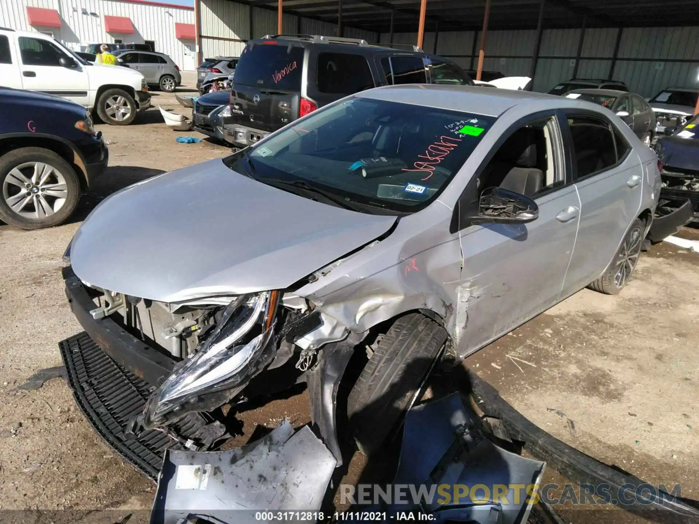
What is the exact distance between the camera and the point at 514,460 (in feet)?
7.45

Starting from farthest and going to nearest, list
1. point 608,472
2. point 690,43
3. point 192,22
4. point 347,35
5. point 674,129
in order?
point 192,22 → point 347,35 → point 690,43 → point 674,129 → point 608,472

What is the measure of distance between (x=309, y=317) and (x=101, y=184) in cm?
589

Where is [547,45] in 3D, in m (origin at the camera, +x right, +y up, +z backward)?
(9.74, 10.63, -25.08)

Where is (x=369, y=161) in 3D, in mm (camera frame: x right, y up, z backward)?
(117, 596, -3021)

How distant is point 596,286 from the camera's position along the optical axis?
4516 millimetres

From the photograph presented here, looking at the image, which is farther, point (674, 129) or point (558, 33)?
point (558, 33)

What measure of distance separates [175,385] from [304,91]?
6.06 m

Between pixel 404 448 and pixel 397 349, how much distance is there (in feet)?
1.49

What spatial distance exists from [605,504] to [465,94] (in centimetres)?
248

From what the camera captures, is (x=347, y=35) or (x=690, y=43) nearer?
(x=690, y=43)

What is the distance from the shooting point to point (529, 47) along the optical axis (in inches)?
1008

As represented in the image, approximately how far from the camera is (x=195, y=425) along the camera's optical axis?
2350 millimetres

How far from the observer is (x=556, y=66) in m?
24.7

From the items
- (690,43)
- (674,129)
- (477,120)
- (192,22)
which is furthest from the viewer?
(192,22)

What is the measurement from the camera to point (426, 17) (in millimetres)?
24703

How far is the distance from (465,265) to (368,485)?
1.18 metres

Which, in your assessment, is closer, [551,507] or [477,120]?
[551,507]

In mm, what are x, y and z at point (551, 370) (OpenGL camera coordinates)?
(1378, -740, -3490)

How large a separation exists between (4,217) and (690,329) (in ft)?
20.6

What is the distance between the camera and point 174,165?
8406 mm

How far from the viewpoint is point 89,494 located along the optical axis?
225 cm

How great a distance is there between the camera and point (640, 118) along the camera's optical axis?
12.1m
